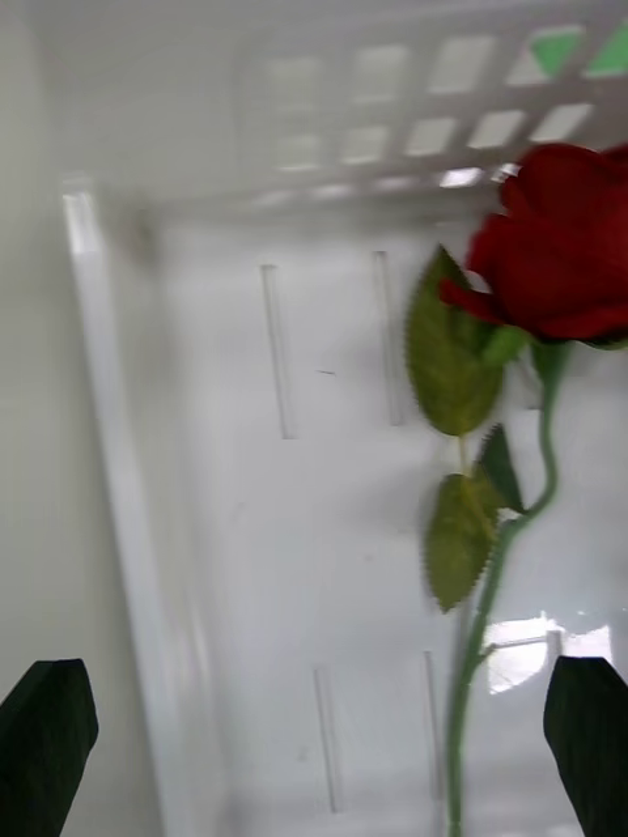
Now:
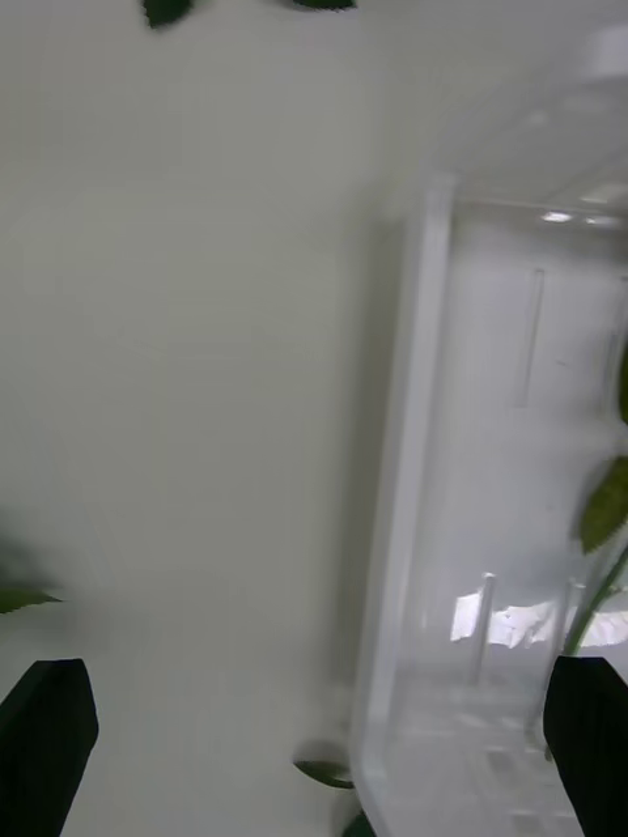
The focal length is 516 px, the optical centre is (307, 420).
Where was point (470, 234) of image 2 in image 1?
[171, 242]
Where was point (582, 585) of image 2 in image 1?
[448, 650]
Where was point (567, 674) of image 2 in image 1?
on the gripper
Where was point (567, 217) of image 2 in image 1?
[285, 195]
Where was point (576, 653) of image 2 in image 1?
[464, 743]
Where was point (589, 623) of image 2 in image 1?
[468, 699]
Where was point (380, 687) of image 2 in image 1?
out of view
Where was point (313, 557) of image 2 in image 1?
[98, 679]
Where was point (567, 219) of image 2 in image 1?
[285, 197]
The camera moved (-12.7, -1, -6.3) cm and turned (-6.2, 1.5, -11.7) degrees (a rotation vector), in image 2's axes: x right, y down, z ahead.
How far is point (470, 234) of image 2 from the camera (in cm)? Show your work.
Same point in image 1: (171, 242)
Lens distortion: small
Corrected for the turn = (171, 242) rotated by (6.2, -1.5, 11.7) degrees = (197, 149)
Parallax in x = 197 - 470 = -273 px
Pixels from centre = 197 - 307 = -110 px
Depth = (focal length * move right - pixels from centre * move ahead) / parallax = (516 * (-12.7) - (-110) * (-6.3)) / (-273) = (-6553.2 - 693) / (-273) = -7246.2 / (-273) = 26.5 cm
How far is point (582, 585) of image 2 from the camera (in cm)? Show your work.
Same point in image 1: (448, 650)
Lens distortion: small
Corrected for the turn = (448, 650) rotated by (6.2, -1.5, 11.7) degrees = (386, 606)
Parallax in x = 386 - 582 = -196 px
Pixels from centre = 386 - 307 = 79 px
Depth = (focal length * move right - pixels from centre * move ahead) / parallax = (516 * (-12.7) - 79 * (-6.3)) / (-196) = (-6553.2 - (-497.7)) / (-196) = -6055.5 / (-196) = 30.9 cm
